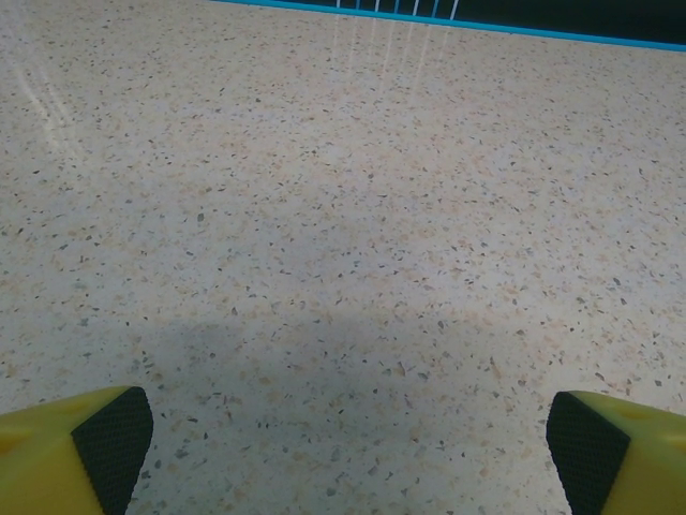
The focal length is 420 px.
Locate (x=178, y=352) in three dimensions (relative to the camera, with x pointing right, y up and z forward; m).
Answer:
(-0.066, -0.038, 0.167)

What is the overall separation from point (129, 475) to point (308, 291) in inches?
4.40

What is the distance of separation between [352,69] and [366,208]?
14.2 centimetres

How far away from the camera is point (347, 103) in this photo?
28.1cm

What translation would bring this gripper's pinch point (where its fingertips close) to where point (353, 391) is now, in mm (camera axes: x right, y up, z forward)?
(3, -18, 71)

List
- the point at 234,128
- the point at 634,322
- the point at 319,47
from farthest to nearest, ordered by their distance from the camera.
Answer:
the point at 319,47 > the point at 234,128 > the point at 634,322

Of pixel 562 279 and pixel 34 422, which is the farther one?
pixel 562 279

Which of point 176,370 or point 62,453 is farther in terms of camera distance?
point 176,370

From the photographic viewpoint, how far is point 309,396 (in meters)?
0.161

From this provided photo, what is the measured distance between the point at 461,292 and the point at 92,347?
16.0 cm

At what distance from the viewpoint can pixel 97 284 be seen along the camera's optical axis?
0.182 meters

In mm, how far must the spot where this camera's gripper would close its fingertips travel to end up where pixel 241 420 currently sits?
76

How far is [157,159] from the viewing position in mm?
232

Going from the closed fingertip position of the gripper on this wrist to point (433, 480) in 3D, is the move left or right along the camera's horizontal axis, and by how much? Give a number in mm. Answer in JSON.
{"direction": "right", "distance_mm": 31}

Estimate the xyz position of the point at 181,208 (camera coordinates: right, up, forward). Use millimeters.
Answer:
(-82, 25, 213)

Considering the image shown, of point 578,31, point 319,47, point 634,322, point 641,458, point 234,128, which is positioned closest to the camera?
point 641,458

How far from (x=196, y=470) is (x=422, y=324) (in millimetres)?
105

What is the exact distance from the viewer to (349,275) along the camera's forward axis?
7.77 inches

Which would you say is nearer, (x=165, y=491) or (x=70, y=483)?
(x=70, y=483)

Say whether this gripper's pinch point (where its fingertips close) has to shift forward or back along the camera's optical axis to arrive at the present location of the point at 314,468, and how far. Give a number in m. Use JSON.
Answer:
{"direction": "forward", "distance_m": 0.053}

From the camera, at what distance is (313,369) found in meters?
0.168

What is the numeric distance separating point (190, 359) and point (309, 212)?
0.308 ft

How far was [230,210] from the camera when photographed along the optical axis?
215 millimetres

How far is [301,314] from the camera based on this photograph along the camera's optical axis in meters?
0.182

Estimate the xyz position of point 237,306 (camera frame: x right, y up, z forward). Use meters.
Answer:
(-0.046, -0.022, 0.182)

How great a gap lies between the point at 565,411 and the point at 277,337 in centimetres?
11.5

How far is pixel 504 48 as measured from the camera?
352 millimetres
